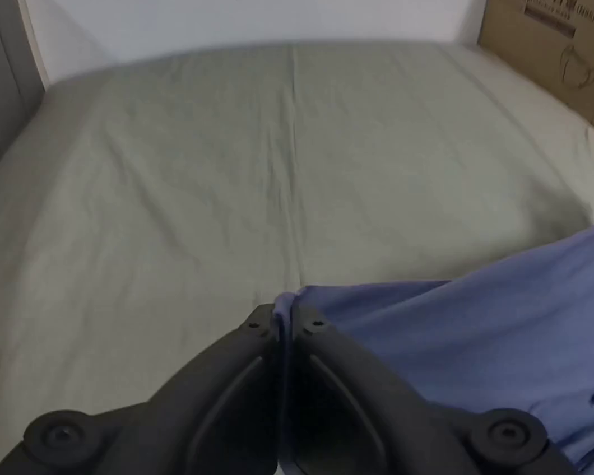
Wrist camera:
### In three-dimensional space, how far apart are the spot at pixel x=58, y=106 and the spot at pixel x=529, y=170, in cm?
Approx. 102.3 cm.

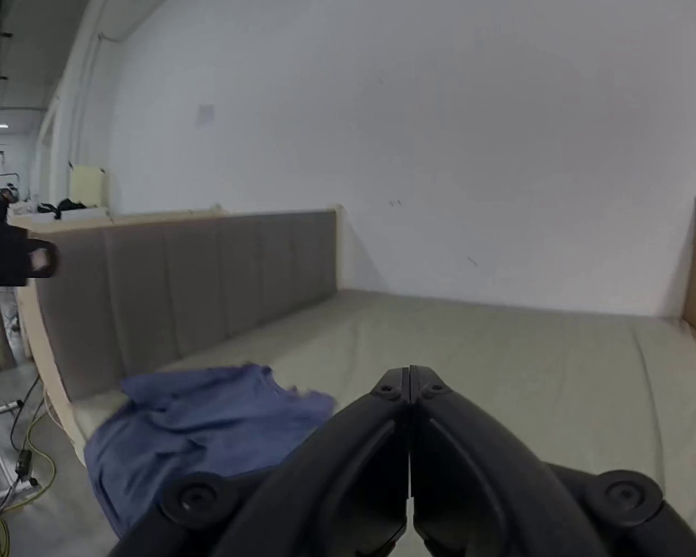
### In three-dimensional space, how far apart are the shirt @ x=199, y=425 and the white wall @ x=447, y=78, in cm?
Approx. 135.0 cm.

